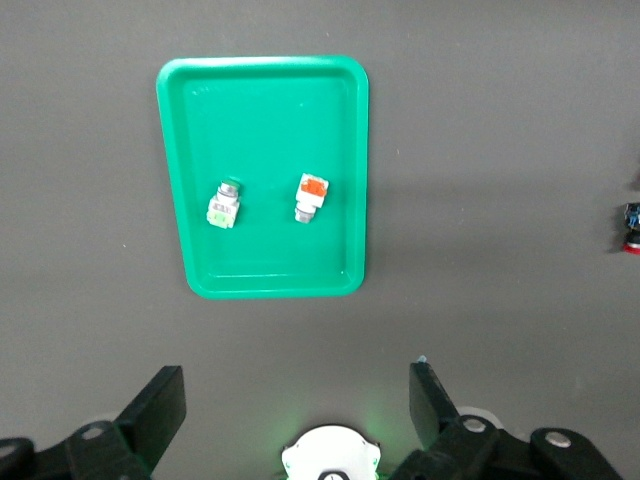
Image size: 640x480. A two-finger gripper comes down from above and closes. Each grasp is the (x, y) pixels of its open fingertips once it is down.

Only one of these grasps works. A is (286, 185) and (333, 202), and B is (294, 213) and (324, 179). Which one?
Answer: A

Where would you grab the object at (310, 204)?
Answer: [[289, 193], [328, 205]]

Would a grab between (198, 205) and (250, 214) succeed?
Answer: Yes

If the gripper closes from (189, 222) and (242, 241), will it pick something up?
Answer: No

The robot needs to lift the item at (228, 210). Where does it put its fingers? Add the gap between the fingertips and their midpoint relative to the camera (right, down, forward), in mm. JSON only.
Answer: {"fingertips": [[206, 195], [246, 209]], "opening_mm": 59, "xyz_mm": [-138, -59, 553]}

